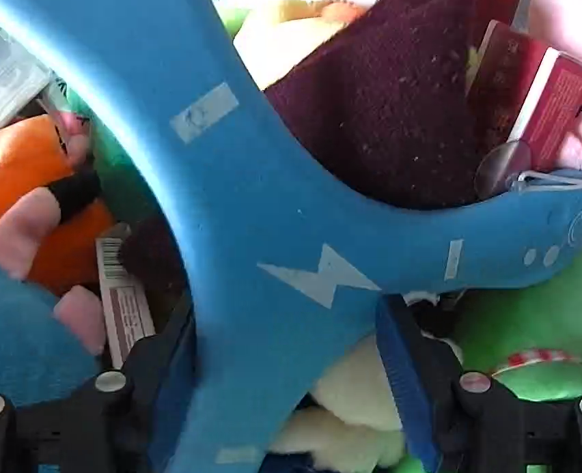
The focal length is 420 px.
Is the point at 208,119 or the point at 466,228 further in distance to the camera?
the point at 466,228

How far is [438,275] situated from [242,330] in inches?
2.42

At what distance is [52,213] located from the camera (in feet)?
0.48

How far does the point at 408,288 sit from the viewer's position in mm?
121

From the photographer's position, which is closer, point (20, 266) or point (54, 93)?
point (20, 266)

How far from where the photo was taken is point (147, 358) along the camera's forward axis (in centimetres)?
8.4

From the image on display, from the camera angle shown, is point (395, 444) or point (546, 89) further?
point (395, 444)

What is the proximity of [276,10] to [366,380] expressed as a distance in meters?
0.15

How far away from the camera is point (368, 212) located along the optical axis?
10.6 centimetres

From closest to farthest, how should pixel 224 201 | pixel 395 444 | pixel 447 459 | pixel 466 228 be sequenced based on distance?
pixel 447 459, pixel 224 201, pixel 466 228, pixel 395 444

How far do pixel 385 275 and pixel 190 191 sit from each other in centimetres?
6.0

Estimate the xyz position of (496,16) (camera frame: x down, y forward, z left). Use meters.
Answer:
(-0.194, 0.308, -0.187)

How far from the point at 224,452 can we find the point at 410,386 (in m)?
0.06

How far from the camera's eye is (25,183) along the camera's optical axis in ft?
0.49

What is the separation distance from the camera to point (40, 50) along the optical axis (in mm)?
62

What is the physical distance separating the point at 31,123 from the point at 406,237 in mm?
168

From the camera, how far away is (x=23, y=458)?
0.195ft

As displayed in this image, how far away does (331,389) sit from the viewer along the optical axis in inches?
4.97

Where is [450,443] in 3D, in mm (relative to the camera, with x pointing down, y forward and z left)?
(38, 67, -29)

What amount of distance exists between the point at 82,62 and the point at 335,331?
9.3 cm

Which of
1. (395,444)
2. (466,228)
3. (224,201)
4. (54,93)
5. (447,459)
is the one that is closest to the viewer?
(447,459)

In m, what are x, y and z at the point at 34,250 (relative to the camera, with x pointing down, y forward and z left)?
(0.007, 0.138, 0.096)

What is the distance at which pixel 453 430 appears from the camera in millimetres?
69
